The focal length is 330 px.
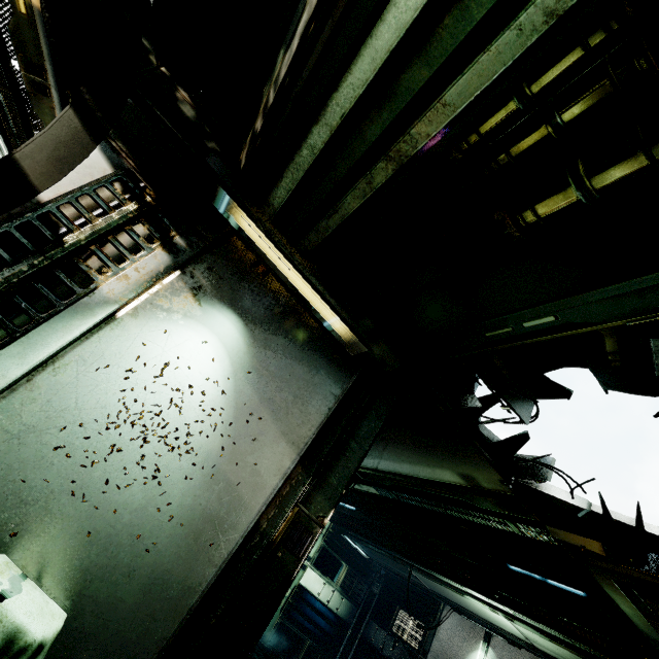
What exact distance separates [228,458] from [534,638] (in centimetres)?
1026

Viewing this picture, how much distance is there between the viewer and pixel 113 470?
6.23 ft

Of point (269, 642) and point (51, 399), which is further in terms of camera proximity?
point (269, 642)

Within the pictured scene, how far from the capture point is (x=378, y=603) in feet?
43.7

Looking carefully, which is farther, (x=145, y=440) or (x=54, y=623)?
(x=145, y=440)

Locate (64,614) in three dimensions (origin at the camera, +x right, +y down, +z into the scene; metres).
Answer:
(-1.06, 1.14, 1.32)

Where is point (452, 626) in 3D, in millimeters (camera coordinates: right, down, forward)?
(4026, 9720, 10781)

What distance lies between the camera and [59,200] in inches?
81.8

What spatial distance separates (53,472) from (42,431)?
222 mm

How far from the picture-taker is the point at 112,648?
172 centimetres

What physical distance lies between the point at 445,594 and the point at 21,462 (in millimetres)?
12718

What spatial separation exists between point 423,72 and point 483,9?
0.81 ft

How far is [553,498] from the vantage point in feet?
12.3

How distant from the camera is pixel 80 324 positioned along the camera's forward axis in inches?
77.1

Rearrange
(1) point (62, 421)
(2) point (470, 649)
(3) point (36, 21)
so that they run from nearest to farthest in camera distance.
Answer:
(1) point (62, 421) < (3) point (36, 21) < (2) point (470, 649)

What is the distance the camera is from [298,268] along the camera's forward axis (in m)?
2.48

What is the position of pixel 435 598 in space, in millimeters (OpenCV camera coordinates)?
(3794, 9679, 11844)

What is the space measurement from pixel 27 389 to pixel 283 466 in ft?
5.22

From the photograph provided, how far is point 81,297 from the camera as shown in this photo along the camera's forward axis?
6.63 feet

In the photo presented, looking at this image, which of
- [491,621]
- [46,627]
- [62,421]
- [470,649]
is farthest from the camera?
[470,649]

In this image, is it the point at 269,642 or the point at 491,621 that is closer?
the point at 491,621

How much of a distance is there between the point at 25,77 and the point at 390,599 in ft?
59.8

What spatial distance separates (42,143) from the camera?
2080mm
